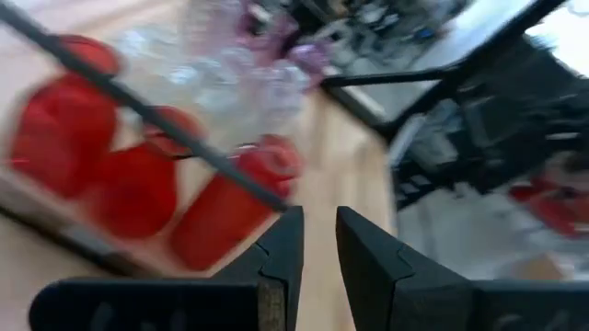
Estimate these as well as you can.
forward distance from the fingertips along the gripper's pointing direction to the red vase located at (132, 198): 3.7 inches
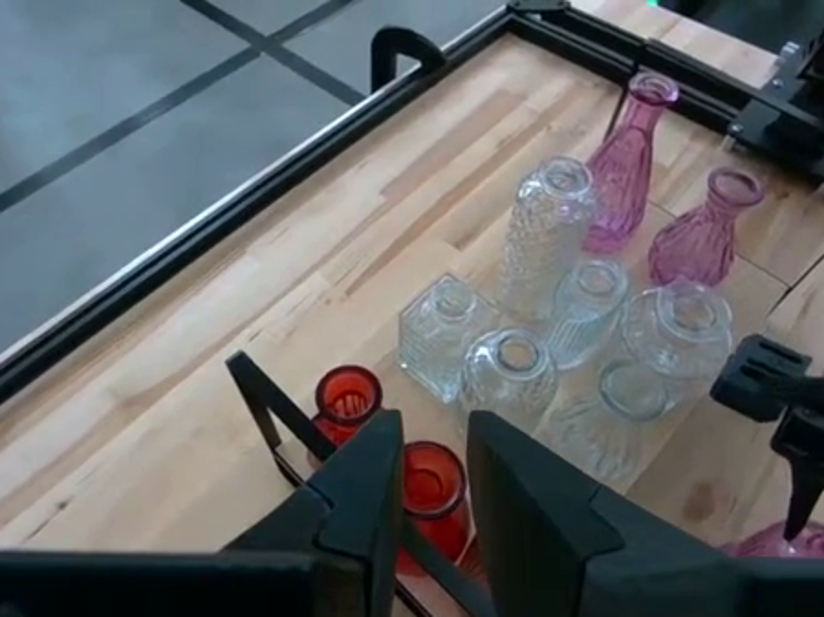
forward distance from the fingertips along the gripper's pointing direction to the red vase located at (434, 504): 6.4 inches
